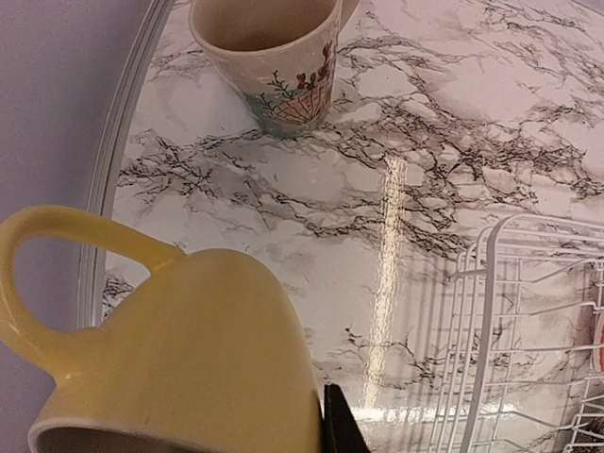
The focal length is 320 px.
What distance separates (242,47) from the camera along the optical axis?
21.5 cm

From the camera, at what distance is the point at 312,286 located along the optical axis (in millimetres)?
265

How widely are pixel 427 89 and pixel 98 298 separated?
39.7cm

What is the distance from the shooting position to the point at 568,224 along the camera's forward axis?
0.252 meters

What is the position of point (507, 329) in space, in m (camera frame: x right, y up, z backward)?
(0.184, -0.090, -0.246)

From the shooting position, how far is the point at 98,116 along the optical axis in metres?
0.319

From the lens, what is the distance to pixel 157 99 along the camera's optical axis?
29.9 centimetres

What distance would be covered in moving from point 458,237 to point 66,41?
0.458 meters

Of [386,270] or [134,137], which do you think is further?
[134,137]

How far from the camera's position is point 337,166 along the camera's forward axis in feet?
0.903

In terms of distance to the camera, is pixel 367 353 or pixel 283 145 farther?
pixel 283 145

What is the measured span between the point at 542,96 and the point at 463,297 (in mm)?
245

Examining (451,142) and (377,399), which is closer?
(377,399)

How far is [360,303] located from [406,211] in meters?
0.088

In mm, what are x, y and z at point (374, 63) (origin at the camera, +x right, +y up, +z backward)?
(66, 169, -285)

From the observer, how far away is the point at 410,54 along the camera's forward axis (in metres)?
0.284

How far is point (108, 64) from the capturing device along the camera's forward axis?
0.317 m

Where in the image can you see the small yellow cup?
(190, 349)
